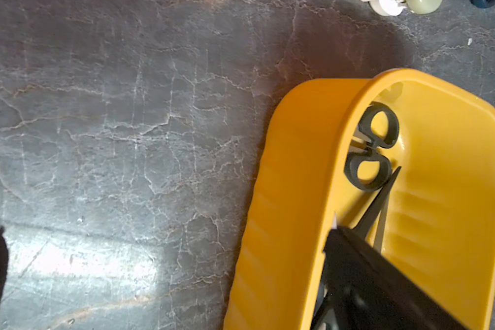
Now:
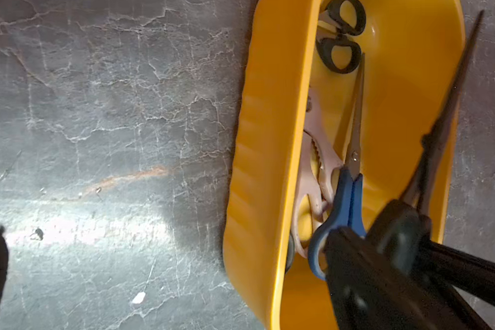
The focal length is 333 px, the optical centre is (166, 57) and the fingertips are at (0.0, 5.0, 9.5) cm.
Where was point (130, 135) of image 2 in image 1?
[114, 258]
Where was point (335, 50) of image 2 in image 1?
[362, 167]
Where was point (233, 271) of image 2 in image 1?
out of view
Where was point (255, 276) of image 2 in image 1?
out of view
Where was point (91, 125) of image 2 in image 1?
[71, 247]
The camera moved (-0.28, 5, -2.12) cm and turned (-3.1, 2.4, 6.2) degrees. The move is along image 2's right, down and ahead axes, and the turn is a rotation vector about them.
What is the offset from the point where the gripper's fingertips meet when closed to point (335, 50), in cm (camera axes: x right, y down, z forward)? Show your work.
Same point in image 1: (362, 167)
Lens distortion: small, but non-square pixels can throw off triangulation
Estimated depth ≈ 27.8 cm
Right of the camera = (x - centre x) · depth / focal length = (335 - 166) · 27.8 / 333 = 14.1 cm
Down from the camera = (y - centre y) · depth / focal length = (50 - 57) · 27.8 / 333 = -0.6 cm
From the fingertips = (right, down, depth) - fingertips = (14.1, -0.6, 27.8) - (0.0, 5.0, 9.5) = (14.1, -5.6, 18.3) cm
Would closing now pinch that exact spot? no
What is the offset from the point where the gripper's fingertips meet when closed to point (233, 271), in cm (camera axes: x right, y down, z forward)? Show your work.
Same point in image 1: out of view, so can't triangulate
Estimated depth ≈ 21.6 cm
Right of the camera ≈ 4.4 cm
Down from the camera ≈ 13.0 cm
From the fingertips = (right, down, depth) - fingertips = (4.4, 13.0, 21.6) - (0.0, 5.0, 9.5) = (4.4, 8.0, 12.1) cm
Would closing now pinch that exact spot? no
